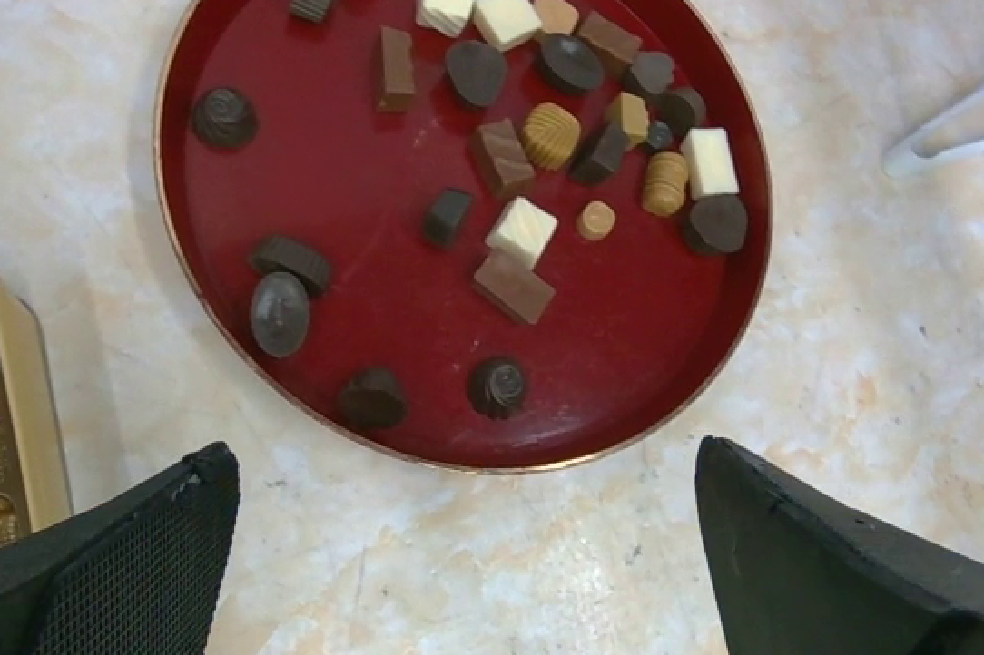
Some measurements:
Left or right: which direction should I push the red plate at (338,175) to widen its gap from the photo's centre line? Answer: Left.
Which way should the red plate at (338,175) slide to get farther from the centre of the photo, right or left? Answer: Left.
